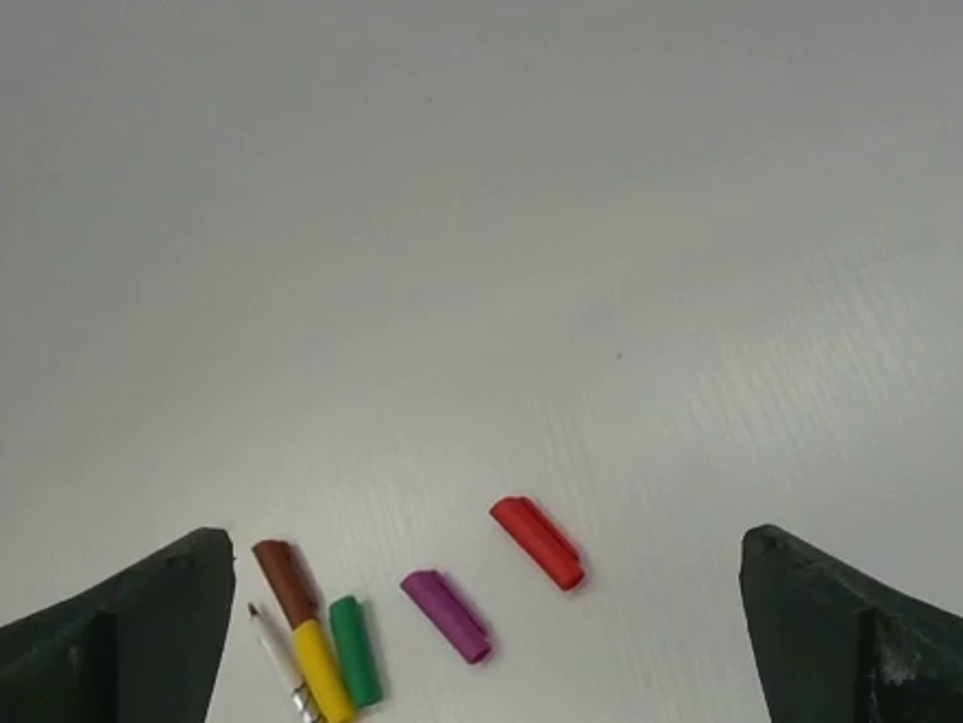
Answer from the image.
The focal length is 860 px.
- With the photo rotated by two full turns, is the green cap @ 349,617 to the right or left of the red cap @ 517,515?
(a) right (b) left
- (b)
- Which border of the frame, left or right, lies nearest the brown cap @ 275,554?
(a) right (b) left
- (b)
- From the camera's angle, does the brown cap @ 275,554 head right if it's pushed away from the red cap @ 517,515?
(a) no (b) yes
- (a)
